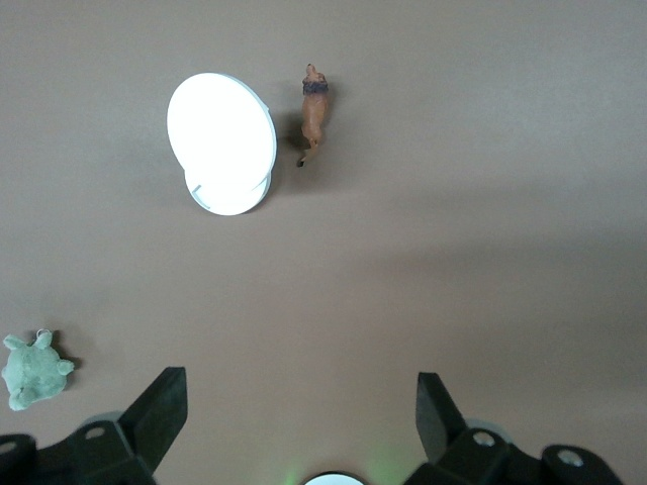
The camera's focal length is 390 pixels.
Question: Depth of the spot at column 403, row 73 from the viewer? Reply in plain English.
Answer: Close to 55.2 centimeters.

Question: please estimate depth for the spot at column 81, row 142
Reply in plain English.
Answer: Roughly 57.6 centimeters from the viewpoint.

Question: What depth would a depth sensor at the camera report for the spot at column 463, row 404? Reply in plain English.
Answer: Close to 67.0 centimeters.

